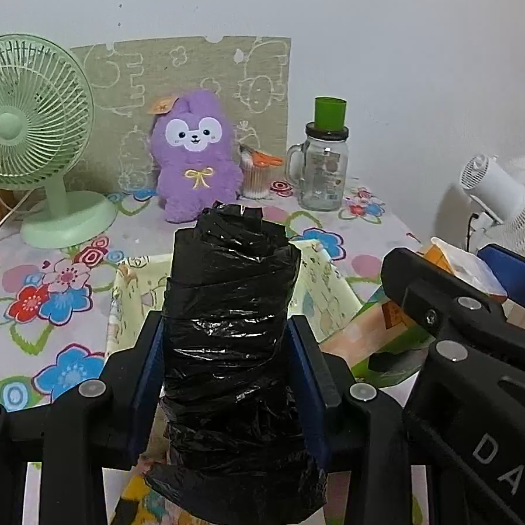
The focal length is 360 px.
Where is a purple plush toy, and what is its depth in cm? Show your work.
Pixel: (192, 141)
Endpoints: (158, 163), (231, 147)
Span in pixels = sqrt((231 - 158)**2 + (163 - 147)**2) = 75 px
Actual span ~ 12.2 cm
Distance from the camera = focal length * actual span / span in pixels = 360 * 12.2 / 75 = 58.6 cm
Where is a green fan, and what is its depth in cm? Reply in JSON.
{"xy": [17, 104], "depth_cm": 36.5}
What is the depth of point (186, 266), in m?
0.101
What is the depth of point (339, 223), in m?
0.574
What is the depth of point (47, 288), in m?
0.437
